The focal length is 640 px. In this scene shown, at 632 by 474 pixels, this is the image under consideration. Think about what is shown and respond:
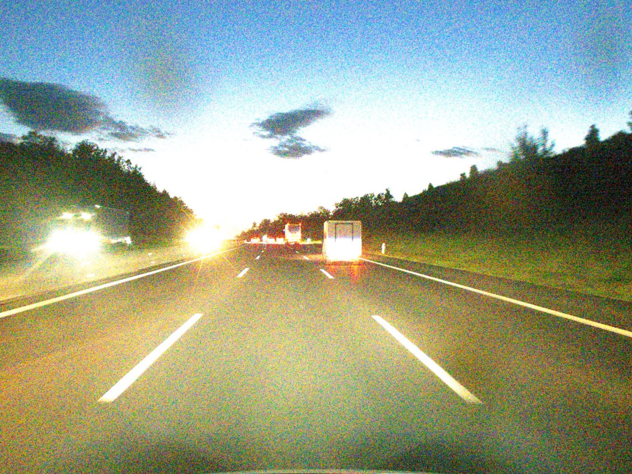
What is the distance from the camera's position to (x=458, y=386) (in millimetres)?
6714

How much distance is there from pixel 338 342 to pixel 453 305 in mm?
5927

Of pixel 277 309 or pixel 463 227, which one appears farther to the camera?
pixel 463 227

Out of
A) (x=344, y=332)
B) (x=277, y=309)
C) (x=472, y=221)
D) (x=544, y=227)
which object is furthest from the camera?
(x=472, y=221)

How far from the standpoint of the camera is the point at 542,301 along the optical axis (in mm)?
15450

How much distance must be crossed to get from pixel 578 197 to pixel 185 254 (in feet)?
79.9

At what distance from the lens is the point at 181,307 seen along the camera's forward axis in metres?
13.9

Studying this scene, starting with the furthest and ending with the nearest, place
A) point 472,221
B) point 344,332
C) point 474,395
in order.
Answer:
point 472,221 → point 344,332 → point 474,395

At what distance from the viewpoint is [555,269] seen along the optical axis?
2631 centimetres

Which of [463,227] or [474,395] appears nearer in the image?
[474,395]

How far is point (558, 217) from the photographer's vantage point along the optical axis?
36.5 m

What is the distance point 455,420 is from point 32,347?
6005 mm

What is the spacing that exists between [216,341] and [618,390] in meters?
5.29

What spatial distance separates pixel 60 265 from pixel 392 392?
14.8 m

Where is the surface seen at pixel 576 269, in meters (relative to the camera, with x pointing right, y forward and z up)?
(10.18, 25.23, -1.21)

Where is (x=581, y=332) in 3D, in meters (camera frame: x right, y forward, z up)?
(4.33, 10.52, -1.48)

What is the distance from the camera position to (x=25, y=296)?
15.6 meters

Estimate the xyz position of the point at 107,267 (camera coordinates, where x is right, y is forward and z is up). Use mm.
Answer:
(-7752, 23486, -1076)

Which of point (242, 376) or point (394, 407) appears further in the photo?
point (242, 376)

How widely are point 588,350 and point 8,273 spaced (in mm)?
12700

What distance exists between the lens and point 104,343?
9.14 m

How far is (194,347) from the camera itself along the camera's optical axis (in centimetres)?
884

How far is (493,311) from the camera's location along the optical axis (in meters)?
13.5
